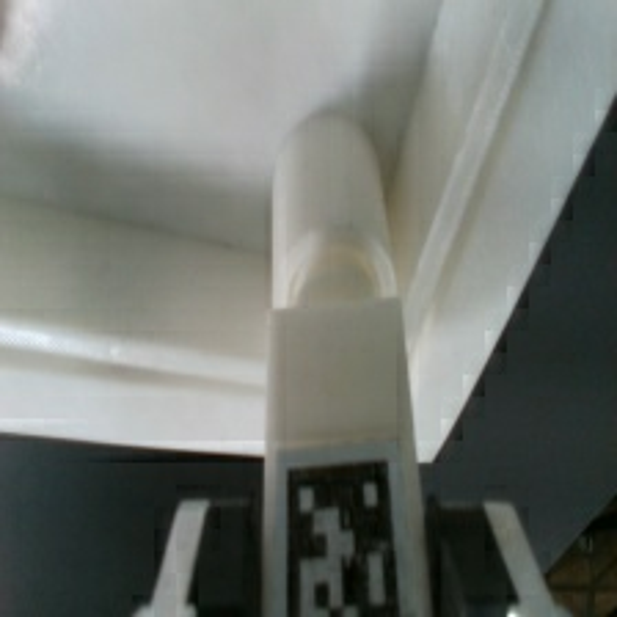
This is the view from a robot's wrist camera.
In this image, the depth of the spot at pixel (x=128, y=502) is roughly 21.7cm.
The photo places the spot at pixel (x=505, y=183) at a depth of 9.9cm.
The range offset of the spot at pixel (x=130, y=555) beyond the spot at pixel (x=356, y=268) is 15.5cm.
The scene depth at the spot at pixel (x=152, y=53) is 11.1cm.
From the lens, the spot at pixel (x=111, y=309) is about 12.4cm away.
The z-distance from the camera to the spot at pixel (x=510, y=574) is 6.9cm.
